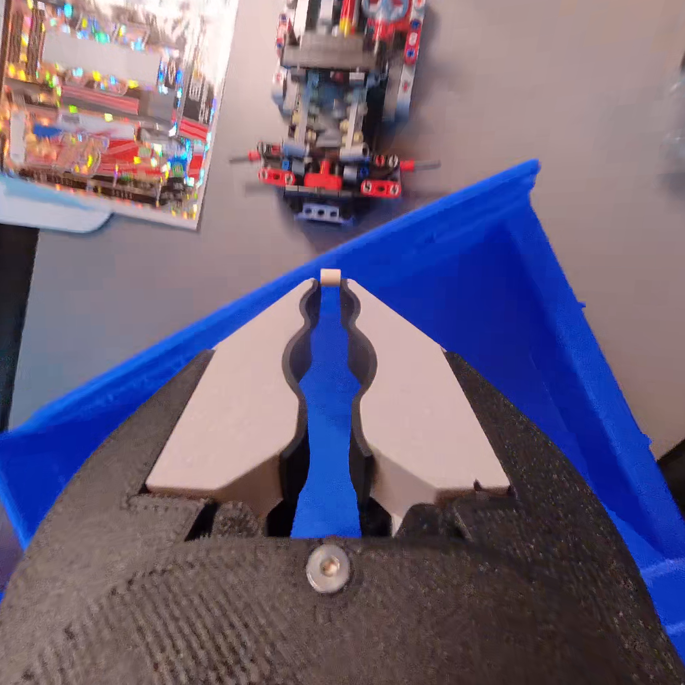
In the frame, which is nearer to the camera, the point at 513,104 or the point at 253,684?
the point at 253,684

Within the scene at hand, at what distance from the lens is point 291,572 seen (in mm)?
52

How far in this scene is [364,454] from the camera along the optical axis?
0.07 metres

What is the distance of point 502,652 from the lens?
0.05 metres

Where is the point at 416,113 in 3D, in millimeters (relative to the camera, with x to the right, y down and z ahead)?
(47, -148, 228)

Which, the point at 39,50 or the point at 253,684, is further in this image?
the point at 39,50

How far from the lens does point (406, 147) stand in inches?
9.13

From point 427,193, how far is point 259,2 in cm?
17.1

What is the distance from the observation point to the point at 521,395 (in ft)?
0.80

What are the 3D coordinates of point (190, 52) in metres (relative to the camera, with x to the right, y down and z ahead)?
(-0.105, -0.201, 0.237)

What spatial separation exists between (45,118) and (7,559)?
35.1 centimetres

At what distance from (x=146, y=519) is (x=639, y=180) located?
0.29 metres

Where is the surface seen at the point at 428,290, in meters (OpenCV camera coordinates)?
(0.057, -0.035, 0.242)

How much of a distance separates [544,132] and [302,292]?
205 mm

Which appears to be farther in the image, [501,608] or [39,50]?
[39,50]

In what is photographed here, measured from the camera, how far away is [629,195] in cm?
22.2

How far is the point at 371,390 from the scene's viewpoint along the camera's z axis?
85 millimetres

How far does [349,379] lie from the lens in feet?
0.84

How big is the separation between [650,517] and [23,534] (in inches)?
12.22

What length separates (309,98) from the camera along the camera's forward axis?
0.20m
